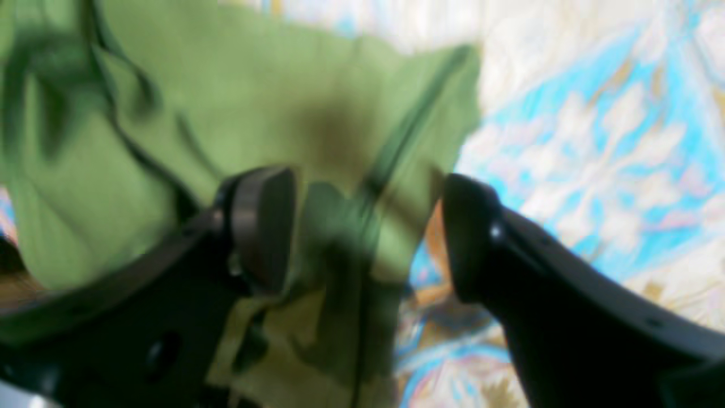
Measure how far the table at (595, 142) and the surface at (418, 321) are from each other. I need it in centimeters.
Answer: 10.9 centimeters
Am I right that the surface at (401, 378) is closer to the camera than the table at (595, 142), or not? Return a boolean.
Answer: False
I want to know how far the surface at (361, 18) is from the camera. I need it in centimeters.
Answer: 14.0 centimeters
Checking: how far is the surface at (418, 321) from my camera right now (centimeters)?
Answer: 15.1 centimeters
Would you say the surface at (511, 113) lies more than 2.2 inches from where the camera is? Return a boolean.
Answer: True
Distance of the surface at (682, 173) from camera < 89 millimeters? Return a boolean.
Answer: False
